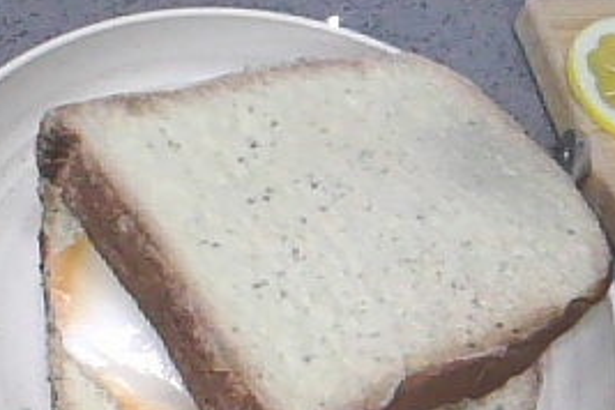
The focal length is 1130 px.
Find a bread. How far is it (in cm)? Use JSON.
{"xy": [351, 247], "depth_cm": 27.8}
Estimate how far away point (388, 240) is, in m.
0.28
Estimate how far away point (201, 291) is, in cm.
25.6
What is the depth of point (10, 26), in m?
0.37
